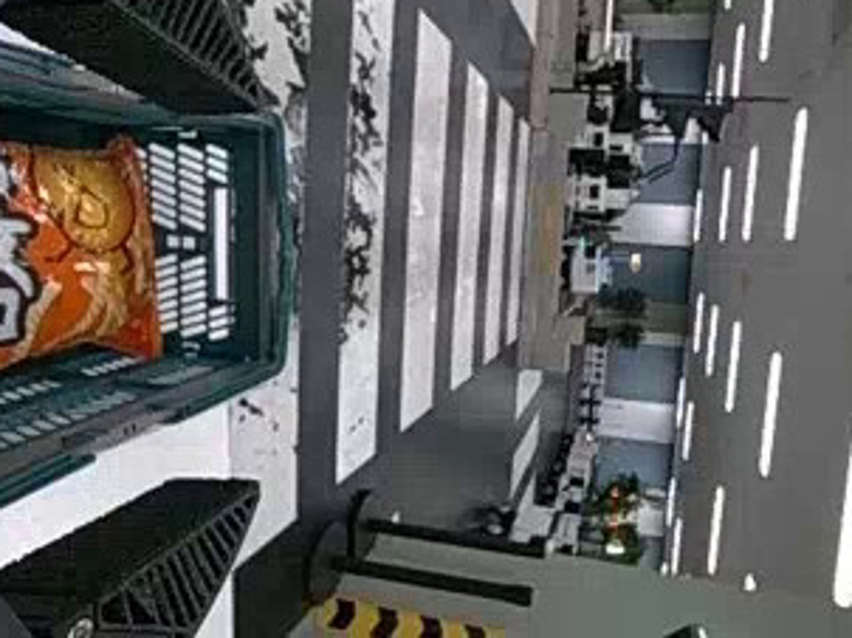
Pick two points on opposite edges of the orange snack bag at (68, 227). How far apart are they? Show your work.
Physical span ≈ 13.0 cm
Endpoints: (67, 152), (72, 346)
Span in the image = √((72 - 67)² + (346 - 152)²) = 194 px
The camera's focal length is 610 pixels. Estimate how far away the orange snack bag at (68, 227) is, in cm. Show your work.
Depth = focal length · physical span / span in the image = 610 · 13.0 / 194 = 40.9 cm
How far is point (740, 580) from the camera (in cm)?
674.2
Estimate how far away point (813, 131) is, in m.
5.578
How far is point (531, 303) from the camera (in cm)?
695.5
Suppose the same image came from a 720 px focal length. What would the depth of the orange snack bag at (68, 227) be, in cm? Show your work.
Depth = focal length · physical span / span in the image = 720 · 13.0 / 194 = 48.2 cm
